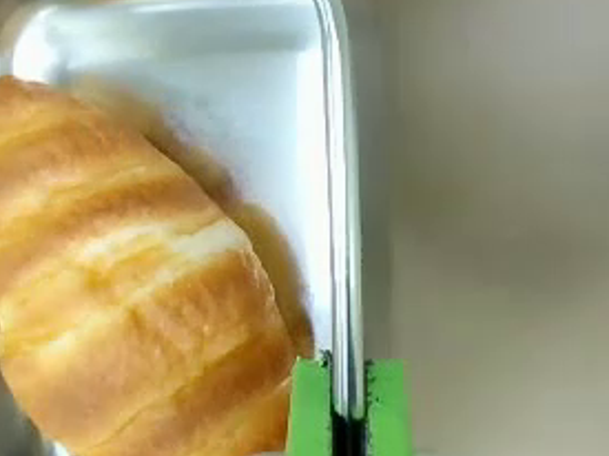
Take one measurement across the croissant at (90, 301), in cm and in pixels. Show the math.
Actual size ≈ 6.5 cm
Opposite edges: (3, 375), (210, 202)
Size in pixels = √((210 − 3)² + (375 − 202)²) = 270 px
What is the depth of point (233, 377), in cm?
17.7
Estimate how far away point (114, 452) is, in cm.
17.1
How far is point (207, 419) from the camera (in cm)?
17.2
